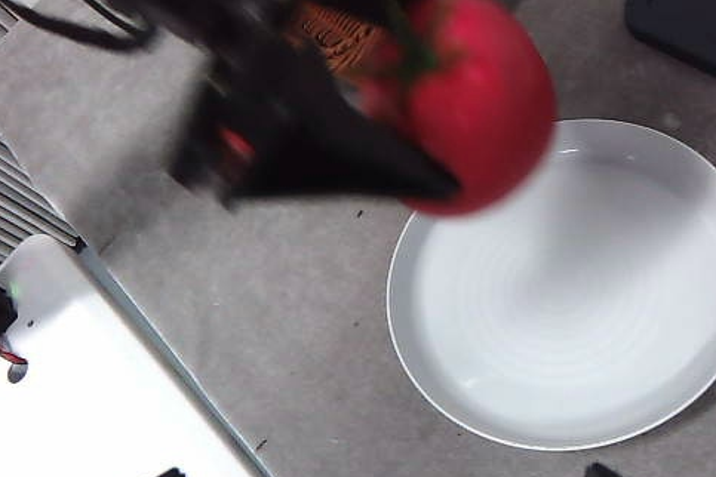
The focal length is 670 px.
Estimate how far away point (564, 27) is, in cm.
42.1
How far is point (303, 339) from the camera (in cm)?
41.3
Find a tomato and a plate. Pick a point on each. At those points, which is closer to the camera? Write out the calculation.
Tomato: at (470, 99), depth ≈ 22.5 cm
Plate: at (562, 317), depth ≈ 35.1 cm
Compare the depths: 22.5 < 35.1
Closer to the camera: tomato
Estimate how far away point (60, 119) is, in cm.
59.5
